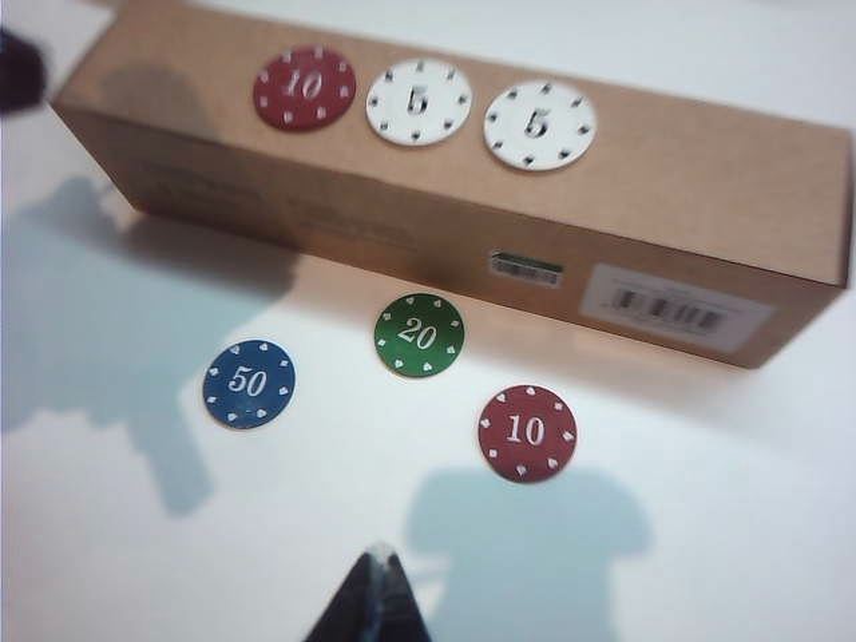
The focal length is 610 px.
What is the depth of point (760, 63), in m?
0.305
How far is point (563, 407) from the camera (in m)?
0.241
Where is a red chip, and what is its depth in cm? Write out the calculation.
Pixel: (527, 427)
Opposite edges: (492, 399), (560, 467)
Span in the image = √((560 - 492)² + (467 - 399)²) = 96 px
Physical span ≈ 3.7 cm
Distance from the camera = focal length · physical span / span in the image = 610 · 3.7 / 96 = 23.5 cm
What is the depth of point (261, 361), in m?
0.258
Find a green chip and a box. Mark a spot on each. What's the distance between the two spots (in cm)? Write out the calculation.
Green chip: at (420, 327), depth ≈ 26.0 cm
Box: at (693, 234), depth ≈ 19.3 cm
Difference across the image ≈ 9.3 cm
Depth difference = 26.0 - 19.3 = 6.7 cm
Distance = √(difference across the image² + depth difference²) = √(9.3² + 6.7²) = 11.5 cm
